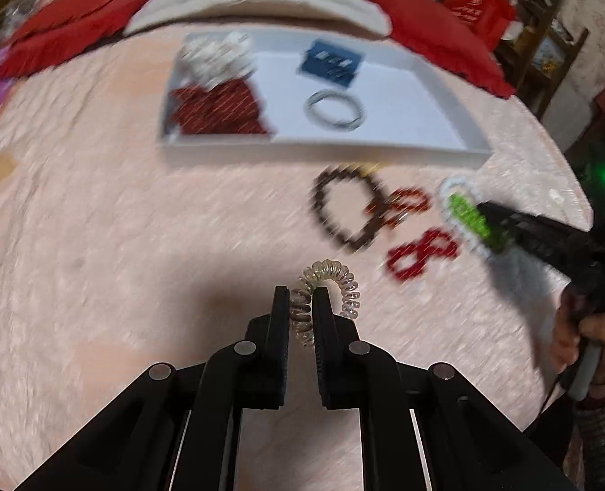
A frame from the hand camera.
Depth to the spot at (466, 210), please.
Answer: about 0.232m
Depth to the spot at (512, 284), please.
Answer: about 0.211m
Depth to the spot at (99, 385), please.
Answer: about 0.118m
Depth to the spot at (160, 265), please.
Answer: about 0.160m
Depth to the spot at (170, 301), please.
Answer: about 0.152m
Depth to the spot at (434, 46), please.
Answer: about 0.385m
